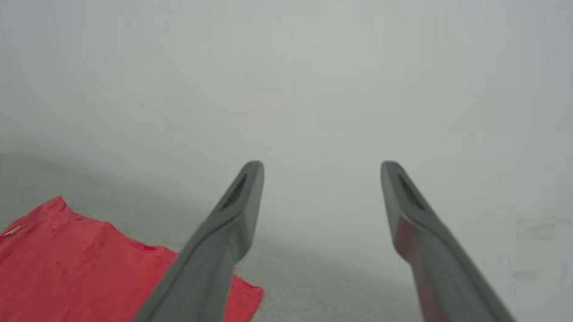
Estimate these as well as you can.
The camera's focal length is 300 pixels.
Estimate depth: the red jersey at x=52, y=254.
15 inches
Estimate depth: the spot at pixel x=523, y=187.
16 inches
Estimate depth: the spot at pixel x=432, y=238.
3 inches
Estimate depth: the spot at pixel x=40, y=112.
27 inches
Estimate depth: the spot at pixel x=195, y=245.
3 inches
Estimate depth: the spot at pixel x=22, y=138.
29 inches
